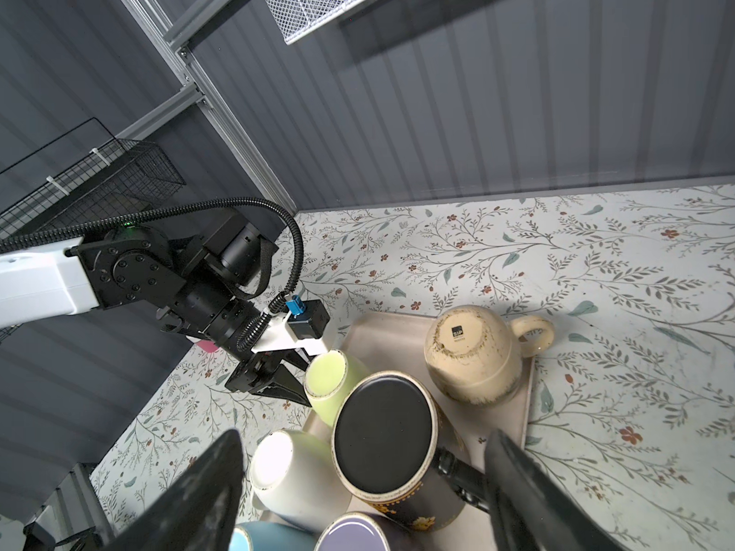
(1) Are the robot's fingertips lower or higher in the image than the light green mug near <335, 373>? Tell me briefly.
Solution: The robot's fingertips are lower in the image.
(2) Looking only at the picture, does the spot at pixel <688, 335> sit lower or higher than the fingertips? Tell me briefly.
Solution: The spot at pixel <688, 335> is higher in the picture.
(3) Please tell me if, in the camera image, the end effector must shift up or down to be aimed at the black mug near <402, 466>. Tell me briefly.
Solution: Down, toward the black mug near <402, 466>.
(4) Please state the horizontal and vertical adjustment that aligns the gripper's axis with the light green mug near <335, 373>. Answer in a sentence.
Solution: It's 37 millimeters left and 159 millimeters down in the gripper's frame.
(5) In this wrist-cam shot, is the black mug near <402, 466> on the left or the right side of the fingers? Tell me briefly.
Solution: Right!
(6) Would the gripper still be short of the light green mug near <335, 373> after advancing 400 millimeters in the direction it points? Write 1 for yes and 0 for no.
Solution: 0
